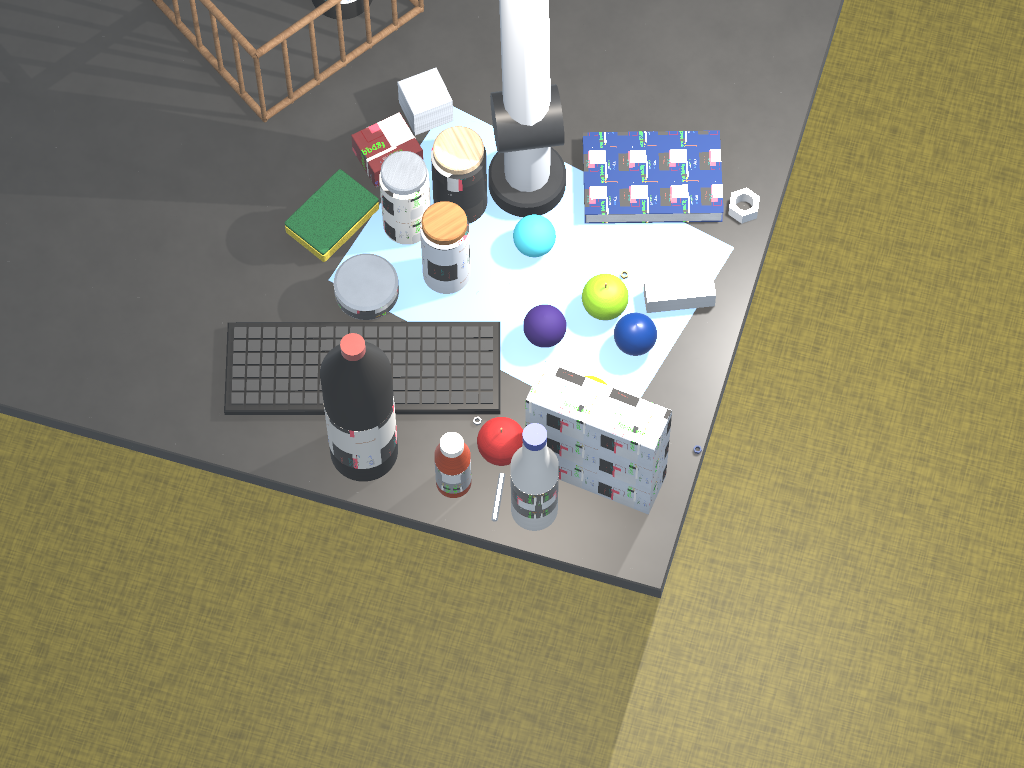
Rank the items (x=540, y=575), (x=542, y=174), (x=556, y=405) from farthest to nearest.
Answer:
(x=540, y=575)
(x=542, y=174)
(x=556, y=405)

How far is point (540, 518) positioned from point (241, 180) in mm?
650

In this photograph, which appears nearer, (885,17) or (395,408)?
(395,408)

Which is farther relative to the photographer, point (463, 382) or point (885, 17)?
point (885, 17)

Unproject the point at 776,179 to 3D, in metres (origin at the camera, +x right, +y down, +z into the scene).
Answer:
(0.356, -0.275, 4.377)

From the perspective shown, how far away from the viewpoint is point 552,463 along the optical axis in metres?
4.025

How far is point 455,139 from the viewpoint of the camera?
13.881ft

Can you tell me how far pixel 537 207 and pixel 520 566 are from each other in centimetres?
71.5

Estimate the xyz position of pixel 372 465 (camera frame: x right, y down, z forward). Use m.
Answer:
(-0.178, 0.104, 4.147)

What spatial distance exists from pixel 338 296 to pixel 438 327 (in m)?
0.137

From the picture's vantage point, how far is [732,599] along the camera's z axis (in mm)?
4808

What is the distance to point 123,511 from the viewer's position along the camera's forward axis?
487.2 centimetres

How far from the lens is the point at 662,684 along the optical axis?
475.1 centimetres

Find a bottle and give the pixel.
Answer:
(534,481)

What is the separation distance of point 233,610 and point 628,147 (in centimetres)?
96.7

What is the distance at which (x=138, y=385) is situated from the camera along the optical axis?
4248 millimetres

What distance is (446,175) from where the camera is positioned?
4229 millimetres

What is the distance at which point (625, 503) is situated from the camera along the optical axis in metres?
4.165
